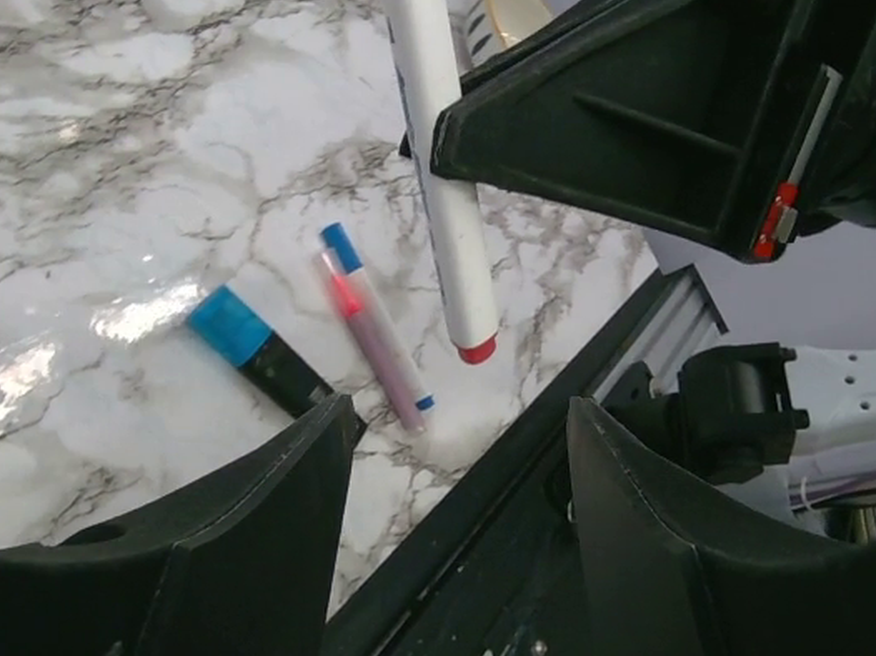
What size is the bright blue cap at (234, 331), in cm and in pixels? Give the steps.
True size: about 3.3 cm
Edge pixels: (203, 302), (255, 351)
Apparent size = sqrt((255 - 203)^2 + (351 - 302)^2) = 71 px
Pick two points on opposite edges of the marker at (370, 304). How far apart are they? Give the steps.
True size: about 12.2 cm
Edge pixels: (330, 227), (426, 410)
Apparent size = sqrt((426 - 330)^2 + (410 - 227)^2) = 207 px
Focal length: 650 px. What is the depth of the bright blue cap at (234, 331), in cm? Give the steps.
Depth = focal length * true size / apparent size = 650 * 3.3 / 71 = 30.2 cm
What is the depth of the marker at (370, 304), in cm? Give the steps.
Depth = focal length * true size / apparent size = 650 * 12.2 / 207 = 38.3 cm
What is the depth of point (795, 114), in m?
0.158
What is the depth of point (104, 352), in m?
0.278
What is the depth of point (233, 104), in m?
0.369
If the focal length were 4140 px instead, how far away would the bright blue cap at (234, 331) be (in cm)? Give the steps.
Depth = focal length * true size / apparent size = 4140 * 3.3 / 71 = 192.4 cm
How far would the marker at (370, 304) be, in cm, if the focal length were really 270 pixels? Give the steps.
Depth = focal length * true size / apparent size = 270 * 12.2 / 207 = 15.9 cm
